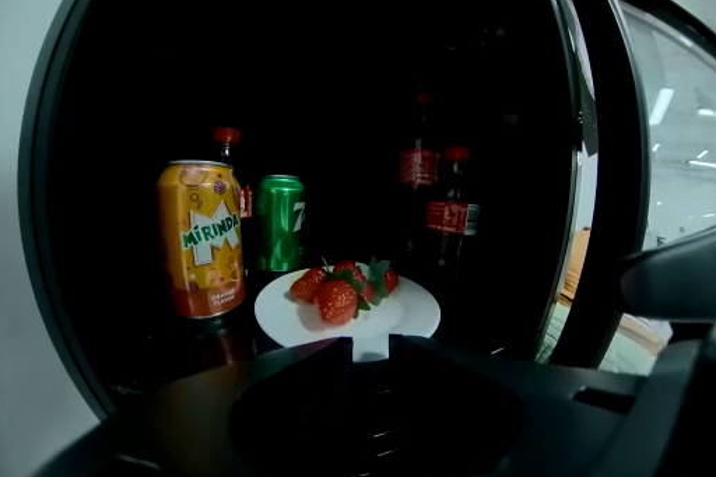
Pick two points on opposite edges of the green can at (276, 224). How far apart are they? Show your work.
True span ≈ 5.3 cm
Edge pixels: (256, 224), (302, 224)
Span in pixels = 302 - 256 = 46 px
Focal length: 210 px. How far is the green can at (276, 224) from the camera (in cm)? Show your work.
Depth = focal length × true span / span in pixels = 210 × 5.3 / 46 = 24.2 cm
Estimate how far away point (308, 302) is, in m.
0.16
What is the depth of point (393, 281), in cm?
19.3
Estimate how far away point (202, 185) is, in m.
0.12
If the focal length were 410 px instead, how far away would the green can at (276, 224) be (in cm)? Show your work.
Depth = focal length × true span / span in pixels = 410 × 5.3 / 46 = 47.2 cm
